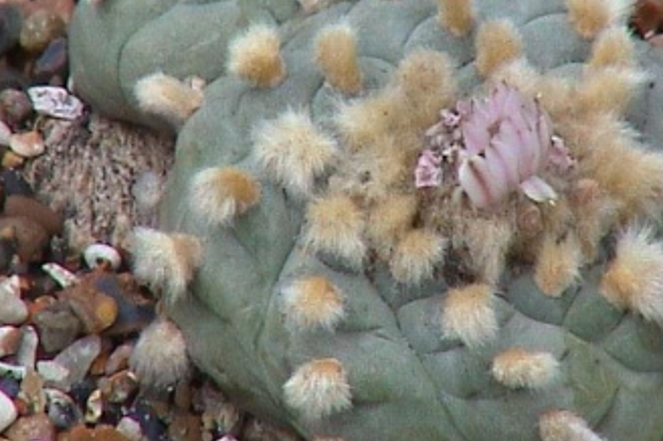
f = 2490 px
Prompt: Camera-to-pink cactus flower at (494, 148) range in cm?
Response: 28.7 cm

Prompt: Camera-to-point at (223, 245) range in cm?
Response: 30.5 cm

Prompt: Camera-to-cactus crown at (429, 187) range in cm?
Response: 29.6 cm

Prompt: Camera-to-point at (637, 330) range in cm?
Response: 30.0 cm

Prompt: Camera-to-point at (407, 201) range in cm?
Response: 29.8 cm

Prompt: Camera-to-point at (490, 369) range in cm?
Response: 29.6 cm

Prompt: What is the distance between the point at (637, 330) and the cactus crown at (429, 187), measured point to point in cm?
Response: 3.1 cm

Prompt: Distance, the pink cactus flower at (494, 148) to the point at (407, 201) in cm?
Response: 1.6 cm

